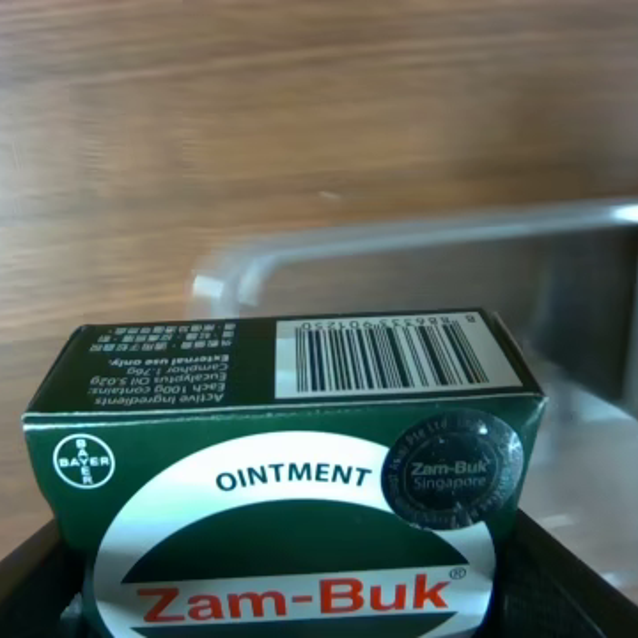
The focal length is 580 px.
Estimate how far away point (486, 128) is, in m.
0.254
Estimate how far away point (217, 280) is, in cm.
25.3
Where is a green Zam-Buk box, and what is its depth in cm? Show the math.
Position in the image: (282, 458)
Edge pixels: (36, 473), (523, 473)
Apparent size = 523 - 36 = 487 px
Actual size ≈ 5.9 cm
Depth = focal length × actual size / apparent size = 580 × 5.9 / 487 = 7.0 cm
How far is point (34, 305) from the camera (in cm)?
24.4
